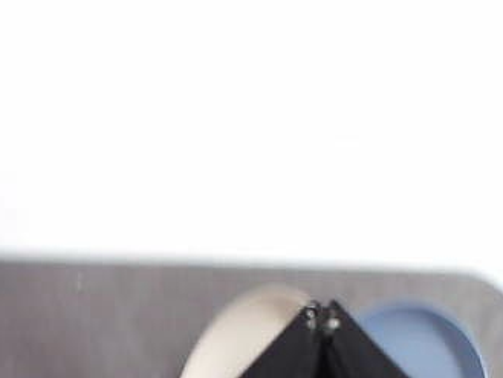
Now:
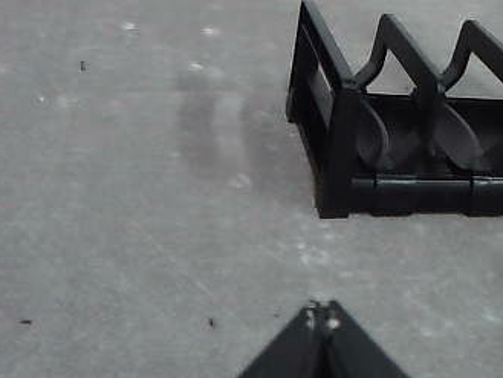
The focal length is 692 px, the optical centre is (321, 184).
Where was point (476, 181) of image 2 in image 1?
out of view
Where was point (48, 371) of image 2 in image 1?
out of view
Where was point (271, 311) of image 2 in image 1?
out of view
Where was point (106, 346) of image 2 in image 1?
out of view
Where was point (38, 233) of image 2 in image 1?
out of view
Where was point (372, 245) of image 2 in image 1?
out of view
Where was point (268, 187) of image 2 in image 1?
out of view
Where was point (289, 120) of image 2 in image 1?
out of view
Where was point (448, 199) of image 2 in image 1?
out of view
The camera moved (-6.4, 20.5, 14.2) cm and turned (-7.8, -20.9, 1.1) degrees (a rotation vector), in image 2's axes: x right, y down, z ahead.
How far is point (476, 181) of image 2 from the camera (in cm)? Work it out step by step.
Match in image 1: out of view, so can't triangulate
Depth: about 38.2 cm
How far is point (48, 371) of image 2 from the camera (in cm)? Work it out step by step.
Match in image 1: out of view, so can't triangulate
Depth: about 25.7 cm
